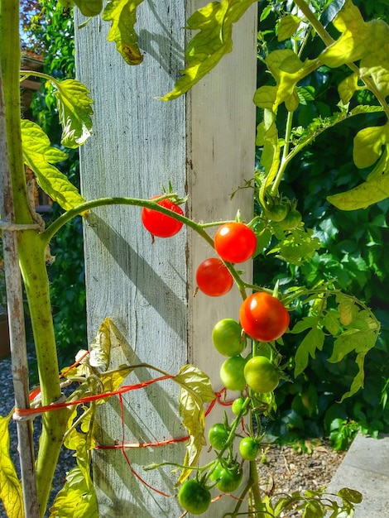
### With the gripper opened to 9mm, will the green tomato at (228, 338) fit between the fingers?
No

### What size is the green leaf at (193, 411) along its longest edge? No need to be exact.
72mm

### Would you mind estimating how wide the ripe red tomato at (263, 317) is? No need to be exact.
28mm

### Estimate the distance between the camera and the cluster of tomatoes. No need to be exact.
453mm

